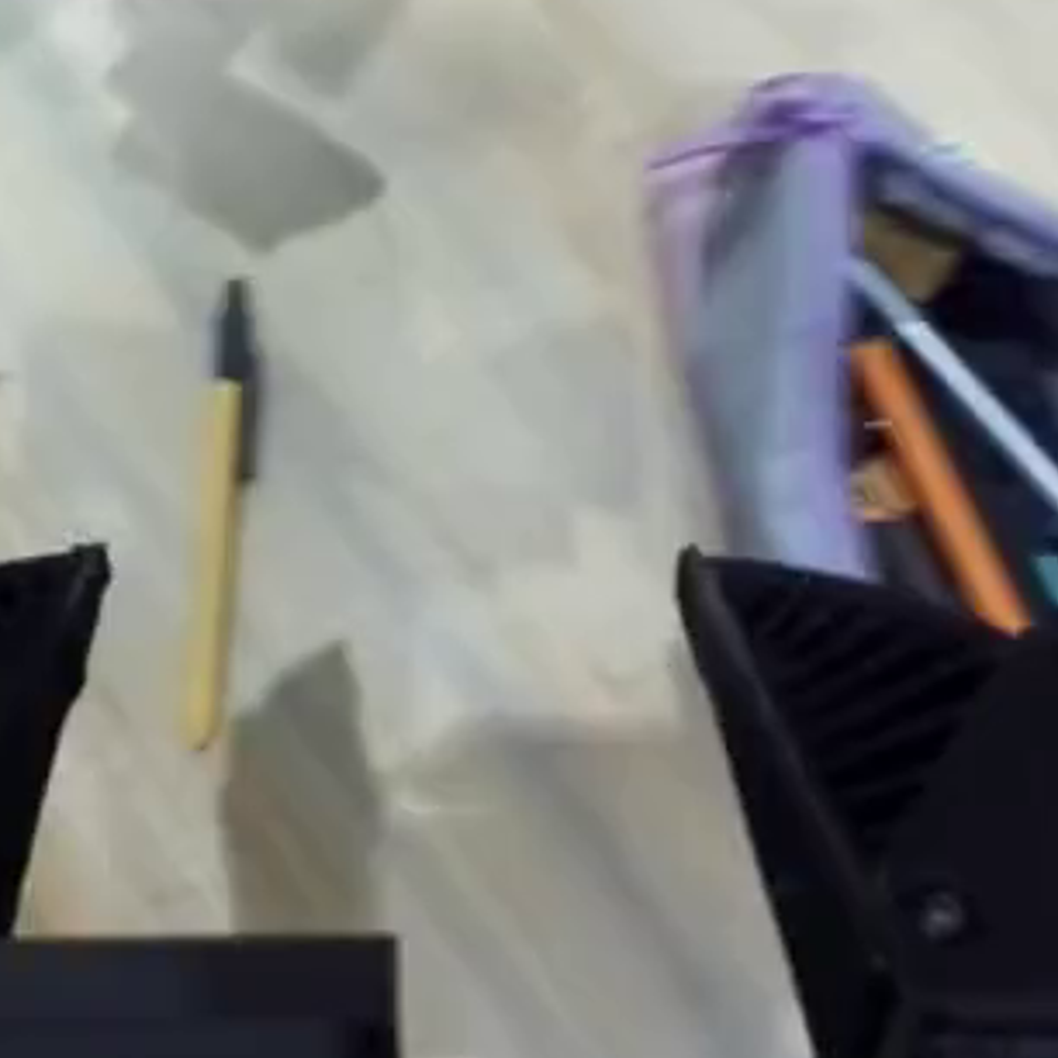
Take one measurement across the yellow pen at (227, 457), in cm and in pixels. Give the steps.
Physical size ≈ 15.0 cm
Edges: (206, 749), (240, 280)
Size in the image = √((240 − 206)² + (749 − 280)²) = 470 px
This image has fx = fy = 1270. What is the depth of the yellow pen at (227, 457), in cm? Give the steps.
Distance = focal length × physical size ÷ size in the image = 1270 × 15.0 ÷ 470 = 40.5 cm
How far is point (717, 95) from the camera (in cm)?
40.2
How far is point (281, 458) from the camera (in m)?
0.404
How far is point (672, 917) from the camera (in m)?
0.369
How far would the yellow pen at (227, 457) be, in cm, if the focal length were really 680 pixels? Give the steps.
Distance = focal length × physical size ÷ size in the image = 680 × 15.0 ÷ 470 = 21.7 cm
